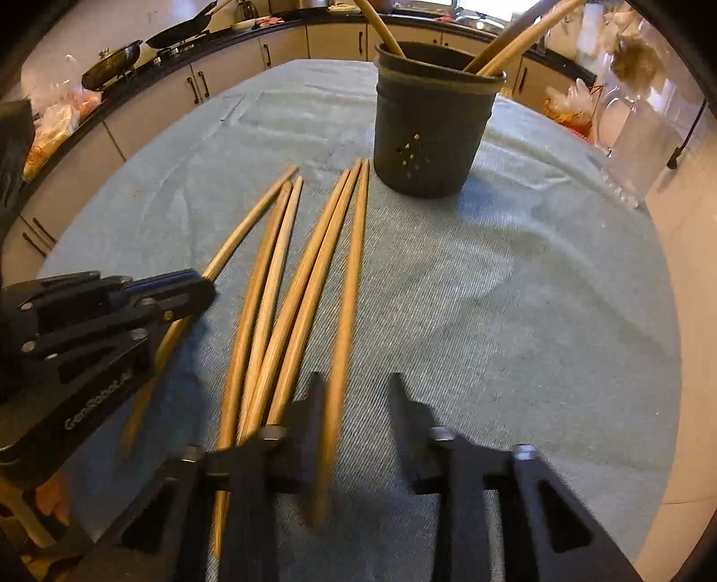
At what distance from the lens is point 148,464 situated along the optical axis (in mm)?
102

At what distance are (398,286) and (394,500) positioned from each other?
108mm

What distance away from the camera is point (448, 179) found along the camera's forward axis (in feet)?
0.53

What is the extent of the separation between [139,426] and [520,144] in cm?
41.3

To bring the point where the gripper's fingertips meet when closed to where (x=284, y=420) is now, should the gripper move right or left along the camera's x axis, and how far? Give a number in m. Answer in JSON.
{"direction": "left", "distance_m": 0.024}

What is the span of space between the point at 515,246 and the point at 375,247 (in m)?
0.10

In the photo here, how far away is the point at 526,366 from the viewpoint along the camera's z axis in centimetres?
12.5

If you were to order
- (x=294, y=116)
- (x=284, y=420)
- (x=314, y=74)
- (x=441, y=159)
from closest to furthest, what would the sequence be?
(x=284, y=420) → (x=441, y=159) → (x=294, y=116) → (x=314, y=74)

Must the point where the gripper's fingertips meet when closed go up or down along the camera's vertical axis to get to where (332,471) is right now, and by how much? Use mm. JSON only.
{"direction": "down", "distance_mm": 36}

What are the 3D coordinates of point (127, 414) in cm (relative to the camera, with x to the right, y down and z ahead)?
(-13.3, 6.3, 11.3)

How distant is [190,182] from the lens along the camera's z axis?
0.20 metres

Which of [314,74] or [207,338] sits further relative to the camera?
[314,74]

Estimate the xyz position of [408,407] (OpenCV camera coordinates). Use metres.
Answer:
(0.020, 0.034, 0.091)

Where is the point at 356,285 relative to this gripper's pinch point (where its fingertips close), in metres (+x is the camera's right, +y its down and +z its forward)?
(0.001, -0.049, 0.017)

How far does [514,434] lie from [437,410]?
0.147ft

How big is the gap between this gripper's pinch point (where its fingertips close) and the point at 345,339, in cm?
2.3

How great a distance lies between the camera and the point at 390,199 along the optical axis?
6.96 inches

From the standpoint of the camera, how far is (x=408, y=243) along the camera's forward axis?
160 millimetres

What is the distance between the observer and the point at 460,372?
126mm

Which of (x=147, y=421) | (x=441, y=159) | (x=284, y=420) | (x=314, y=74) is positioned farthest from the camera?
(x=314, y=74)

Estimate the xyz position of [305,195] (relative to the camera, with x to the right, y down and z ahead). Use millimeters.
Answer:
(-33, -79, 180)

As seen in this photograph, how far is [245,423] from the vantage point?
0.11m

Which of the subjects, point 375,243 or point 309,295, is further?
point 375,243

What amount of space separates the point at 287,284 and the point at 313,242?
29mm

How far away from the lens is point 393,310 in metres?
0.14

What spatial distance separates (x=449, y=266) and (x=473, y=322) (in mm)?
37

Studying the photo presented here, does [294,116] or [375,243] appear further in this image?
[294,116]
